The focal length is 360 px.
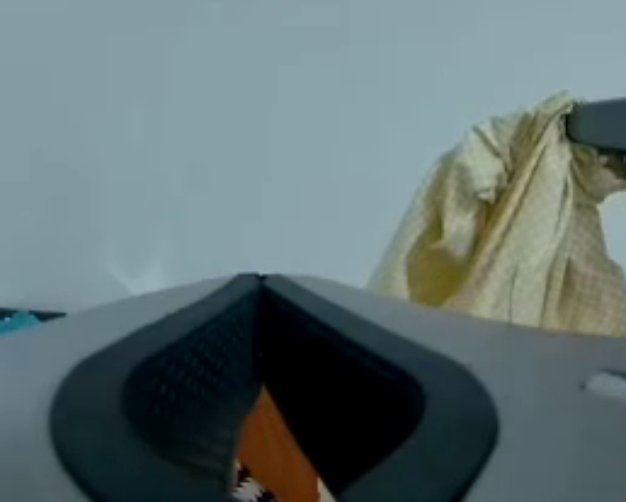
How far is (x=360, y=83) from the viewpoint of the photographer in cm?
77.8

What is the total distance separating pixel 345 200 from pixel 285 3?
0.55 meters

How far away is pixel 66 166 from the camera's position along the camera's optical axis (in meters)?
0.81

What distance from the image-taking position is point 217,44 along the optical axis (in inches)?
36.56

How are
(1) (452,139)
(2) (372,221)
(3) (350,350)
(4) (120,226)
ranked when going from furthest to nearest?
1. (4) (120,226)
2. (2) (372,221)
3. (1) (452,139)
4. (3) (350,350)

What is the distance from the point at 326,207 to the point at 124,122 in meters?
0.59

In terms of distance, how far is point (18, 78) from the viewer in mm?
599

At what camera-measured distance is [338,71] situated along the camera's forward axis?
79.2 centimetres

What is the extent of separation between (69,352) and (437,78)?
80.9 cm

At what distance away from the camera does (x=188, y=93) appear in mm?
989

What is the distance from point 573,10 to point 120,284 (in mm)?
1453

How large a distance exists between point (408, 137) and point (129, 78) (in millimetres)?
737

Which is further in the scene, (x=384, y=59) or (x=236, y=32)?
(x=236, y=32)

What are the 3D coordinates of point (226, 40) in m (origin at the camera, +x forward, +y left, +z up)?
(0.912, 0.246, 0.597)

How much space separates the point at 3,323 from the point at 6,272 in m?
0.14

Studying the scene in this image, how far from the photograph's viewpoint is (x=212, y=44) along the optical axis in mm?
935

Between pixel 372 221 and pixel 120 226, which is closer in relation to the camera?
pixel 372 221

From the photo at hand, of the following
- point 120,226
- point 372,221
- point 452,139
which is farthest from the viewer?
point 120,226

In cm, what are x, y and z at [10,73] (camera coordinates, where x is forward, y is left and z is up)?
(58.0, 67.1, 33.4)

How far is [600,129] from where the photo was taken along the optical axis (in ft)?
0.63

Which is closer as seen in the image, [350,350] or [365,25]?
[350,350]

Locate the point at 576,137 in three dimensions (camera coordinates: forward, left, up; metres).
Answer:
(0.205, -0.168, 0.057)

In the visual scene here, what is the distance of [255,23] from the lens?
86.1cm
